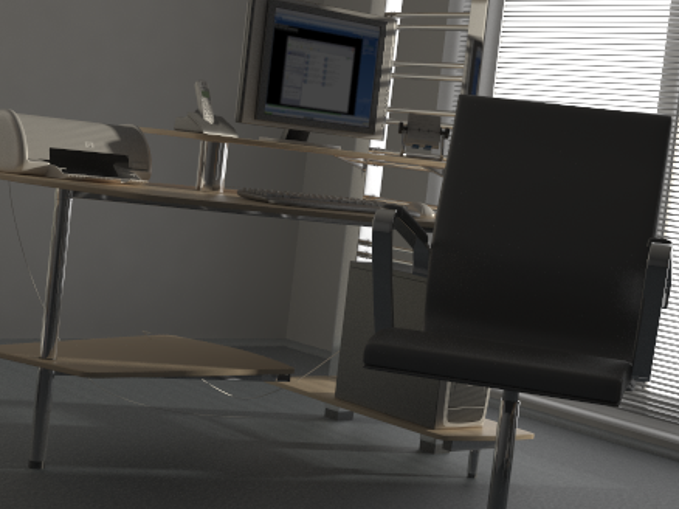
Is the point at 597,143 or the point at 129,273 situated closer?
the point at 597,143

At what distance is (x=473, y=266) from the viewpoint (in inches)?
119

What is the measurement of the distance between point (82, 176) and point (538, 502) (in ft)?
4.91

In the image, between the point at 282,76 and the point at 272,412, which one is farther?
the point at 272,412

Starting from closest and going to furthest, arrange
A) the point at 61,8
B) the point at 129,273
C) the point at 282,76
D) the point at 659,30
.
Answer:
the point at 282,76 → the point at 659,30 → the point at 61,8 → the point at 129,273

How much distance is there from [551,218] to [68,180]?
1.25 m

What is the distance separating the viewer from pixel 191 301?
5834 millimetres

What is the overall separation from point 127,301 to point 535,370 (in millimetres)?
3363

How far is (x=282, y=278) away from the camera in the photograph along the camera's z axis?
6131 millimetres

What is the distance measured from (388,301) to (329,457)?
1.35m

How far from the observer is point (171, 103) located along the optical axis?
18.5ft

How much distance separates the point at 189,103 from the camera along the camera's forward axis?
5.70 meters

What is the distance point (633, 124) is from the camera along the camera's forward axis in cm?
302

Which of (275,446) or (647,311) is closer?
(647,311)

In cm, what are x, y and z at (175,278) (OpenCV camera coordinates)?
(-68, 10, 577)

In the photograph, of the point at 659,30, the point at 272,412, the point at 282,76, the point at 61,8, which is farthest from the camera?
the point at 61,8

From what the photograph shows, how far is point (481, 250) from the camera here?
3.01 m

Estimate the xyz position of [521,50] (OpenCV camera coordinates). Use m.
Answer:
(0.72, -0.81, 5.41)

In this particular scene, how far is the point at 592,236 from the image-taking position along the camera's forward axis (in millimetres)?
2961

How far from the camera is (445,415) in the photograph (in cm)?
387

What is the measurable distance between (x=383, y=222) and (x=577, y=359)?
47 centimetres

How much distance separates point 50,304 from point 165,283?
2266mm

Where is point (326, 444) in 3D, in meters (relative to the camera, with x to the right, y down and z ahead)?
(-0.04, 0.58, 4.18)
